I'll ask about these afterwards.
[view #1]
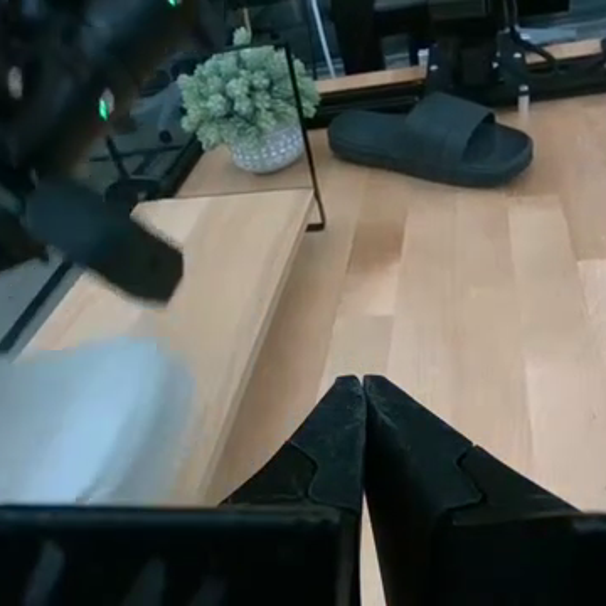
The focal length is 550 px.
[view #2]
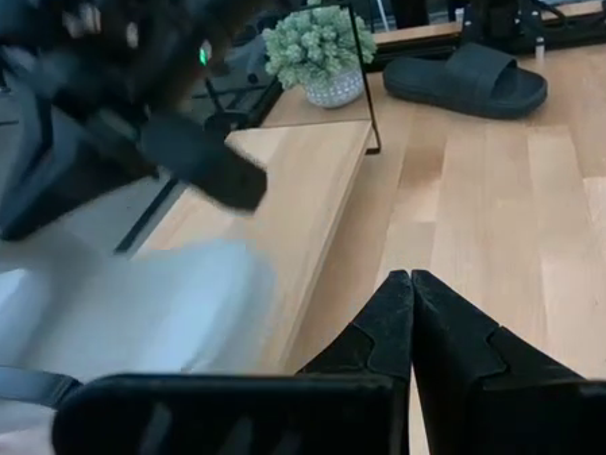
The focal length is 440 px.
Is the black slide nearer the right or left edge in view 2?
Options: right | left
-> right
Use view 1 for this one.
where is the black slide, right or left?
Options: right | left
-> right
